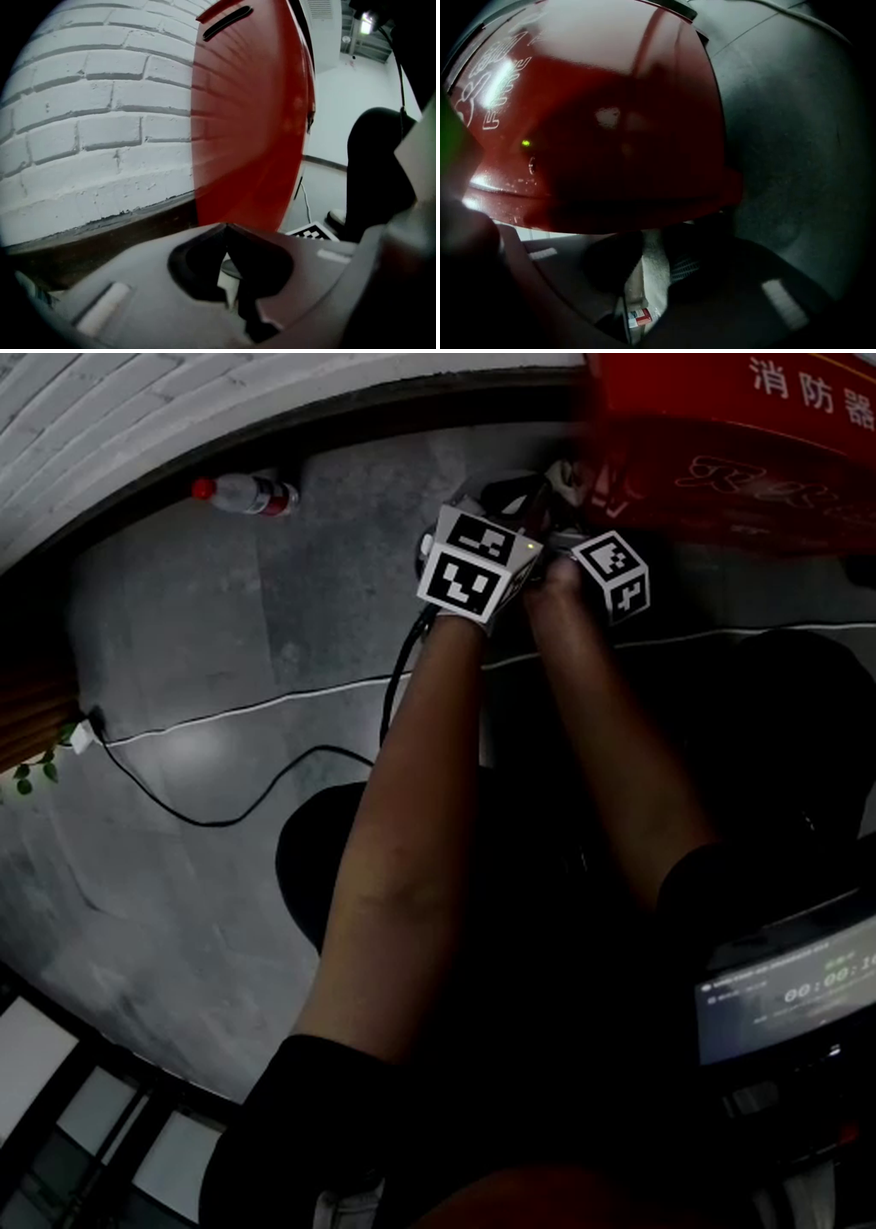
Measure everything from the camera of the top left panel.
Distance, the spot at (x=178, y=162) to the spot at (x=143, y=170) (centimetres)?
Best guess: 8.2 centimetres.
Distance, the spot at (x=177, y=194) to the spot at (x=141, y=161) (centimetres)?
Best guess: 11.8 centimetres.
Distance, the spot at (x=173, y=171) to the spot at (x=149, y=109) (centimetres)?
Best guess: 14.3 centimetres.
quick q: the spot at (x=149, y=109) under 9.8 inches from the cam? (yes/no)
Yes
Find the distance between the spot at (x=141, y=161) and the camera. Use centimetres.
I'd estimate 17.3 centimetres.
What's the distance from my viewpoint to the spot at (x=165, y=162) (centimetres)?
The spot at (x=165, y=162) sits about 21.1 centimetres away.
